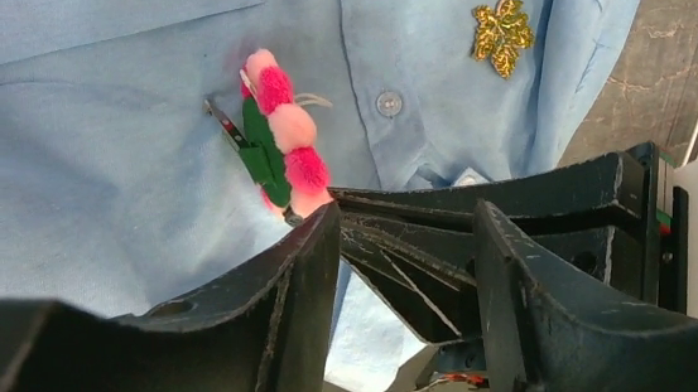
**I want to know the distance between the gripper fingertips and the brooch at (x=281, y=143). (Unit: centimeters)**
5.7 cm

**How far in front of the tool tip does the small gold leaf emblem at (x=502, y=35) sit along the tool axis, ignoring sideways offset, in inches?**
5.4 in

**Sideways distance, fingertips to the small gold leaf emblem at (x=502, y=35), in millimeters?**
50 mm to the right

